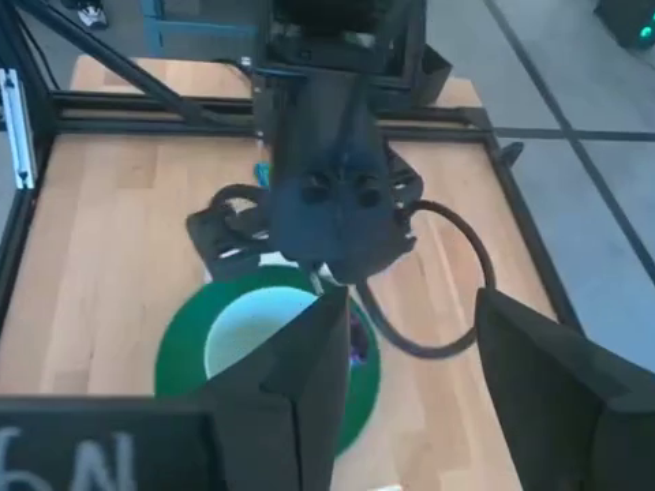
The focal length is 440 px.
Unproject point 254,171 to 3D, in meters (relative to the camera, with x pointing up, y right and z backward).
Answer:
(0.119, -0.115, -0.723)

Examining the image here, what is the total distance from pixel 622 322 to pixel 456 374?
1545mm

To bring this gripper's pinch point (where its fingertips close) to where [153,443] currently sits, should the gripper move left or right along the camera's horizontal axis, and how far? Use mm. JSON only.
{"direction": "left", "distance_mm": 34}

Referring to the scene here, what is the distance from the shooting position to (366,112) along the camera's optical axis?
0.20 m

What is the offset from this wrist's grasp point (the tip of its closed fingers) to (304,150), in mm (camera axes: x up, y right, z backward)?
(60, -29, -87)

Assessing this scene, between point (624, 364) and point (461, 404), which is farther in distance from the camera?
point (461, 404)

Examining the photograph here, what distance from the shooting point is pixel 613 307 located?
1.75 meters

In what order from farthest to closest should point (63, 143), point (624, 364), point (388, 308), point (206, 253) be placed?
point (63, 143) > point (388, 308) > point (206, 253) > point (624, 364)

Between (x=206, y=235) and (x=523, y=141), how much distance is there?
2393mm

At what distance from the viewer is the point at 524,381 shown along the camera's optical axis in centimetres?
7.7

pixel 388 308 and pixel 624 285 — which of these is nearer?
pixel 388 308

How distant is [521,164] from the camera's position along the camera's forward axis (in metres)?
2.21

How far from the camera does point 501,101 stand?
252.4 cm

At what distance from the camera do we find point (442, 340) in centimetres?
59.5

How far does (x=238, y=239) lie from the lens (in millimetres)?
300

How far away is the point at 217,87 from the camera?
824 millimetres

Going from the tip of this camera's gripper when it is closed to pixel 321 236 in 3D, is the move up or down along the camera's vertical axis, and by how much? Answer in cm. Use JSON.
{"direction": "up", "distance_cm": 2.3}

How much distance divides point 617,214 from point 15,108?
7.755ft

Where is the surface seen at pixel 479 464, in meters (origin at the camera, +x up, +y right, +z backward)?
(-0.259, 0.180, -0.508)

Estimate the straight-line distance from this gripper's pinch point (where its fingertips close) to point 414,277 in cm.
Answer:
55.2

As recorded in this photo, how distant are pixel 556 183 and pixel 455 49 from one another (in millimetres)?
1181

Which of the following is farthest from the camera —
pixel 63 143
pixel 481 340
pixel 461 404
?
pixel 63 143

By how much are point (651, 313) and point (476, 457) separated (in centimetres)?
172.1

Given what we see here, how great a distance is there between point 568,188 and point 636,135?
838 millimetres

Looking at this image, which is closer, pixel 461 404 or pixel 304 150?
pixel 304 150

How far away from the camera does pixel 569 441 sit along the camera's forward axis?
0.06 meters

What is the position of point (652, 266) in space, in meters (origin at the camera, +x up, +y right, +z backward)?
(-0.098, 1.501, -1.913)
